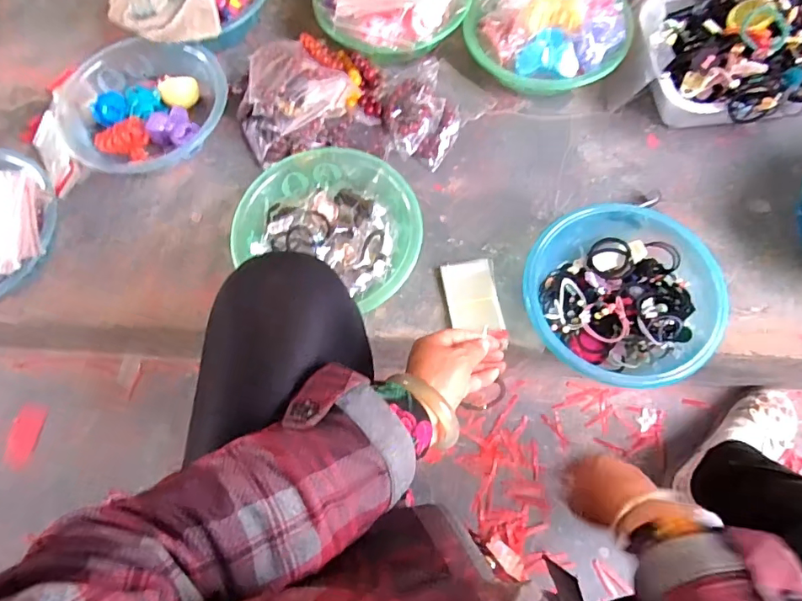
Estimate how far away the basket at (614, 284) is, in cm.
61.0
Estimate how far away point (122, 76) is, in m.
0.70
